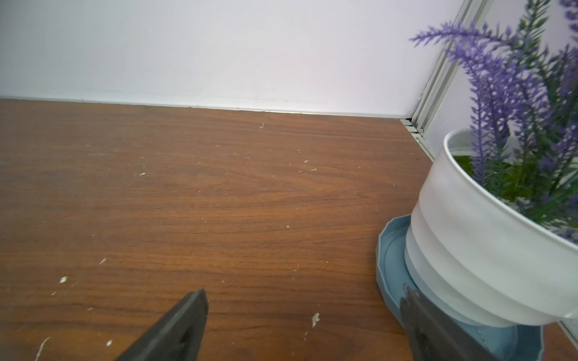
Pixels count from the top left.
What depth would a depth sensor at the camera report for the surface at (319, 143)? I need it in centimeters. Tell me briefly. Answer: Close to 41.0 centimeters.
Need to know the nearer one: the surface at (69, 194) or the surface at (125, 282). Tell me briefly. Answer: The surface at (125, 282) is closest.
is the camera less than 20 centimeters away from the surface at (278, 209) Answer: nope
